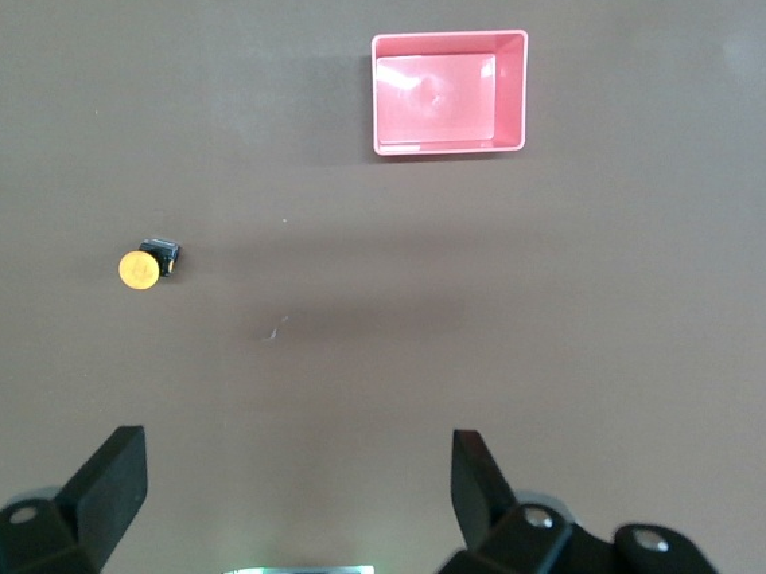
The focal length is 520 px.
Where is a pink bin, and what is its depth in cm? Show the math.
Pixel: (450, 89)
Opposite edges: (373, 95), (523, 90)
Span in the image = √((523 − 373)² + (95 − 90)²) = 150 px
Physical span ≈ 15.1 cm
Depth = focal length × physical span ÷ span in the image = 520 × 15.1 ÷ 150 = 52.3 cm
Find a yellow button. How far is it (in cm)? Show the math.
Pixel: (139, 268)
Opposite edges: (119, 270), (158, 270)
Span in the image = 158 − 119 = 39 px
Physical span ≈ 3.8 cm
Depth = focal length × physical span ÷ span in the image = 520 × 3.8 ÷ 39 = 50.7 cm
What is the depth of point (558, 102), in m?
0.557
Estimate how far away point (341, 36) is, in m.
0.541
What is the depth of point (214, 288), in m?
0.597
